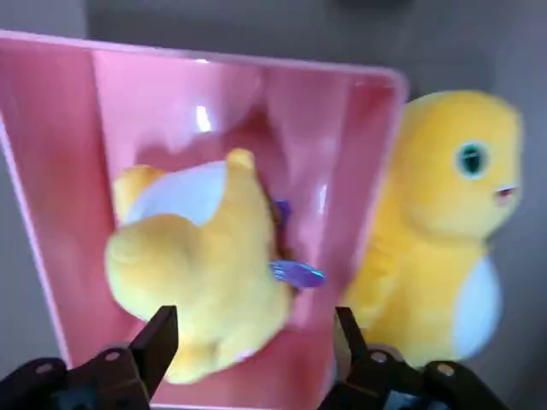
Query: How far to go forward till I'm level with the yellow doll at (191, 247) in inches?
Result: 2.5 inches.
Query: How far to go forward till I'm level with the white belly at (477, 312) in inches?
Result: 3.5 inches.
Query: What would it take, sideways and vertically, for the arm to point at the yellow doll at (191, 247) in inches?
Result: Left: 1.9 inches / up: 0.7 inches.
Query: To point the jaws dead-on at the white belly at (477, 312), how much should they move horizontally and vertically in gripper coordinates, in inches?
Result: Right: 6.2 inches / down: 1.5 inches.
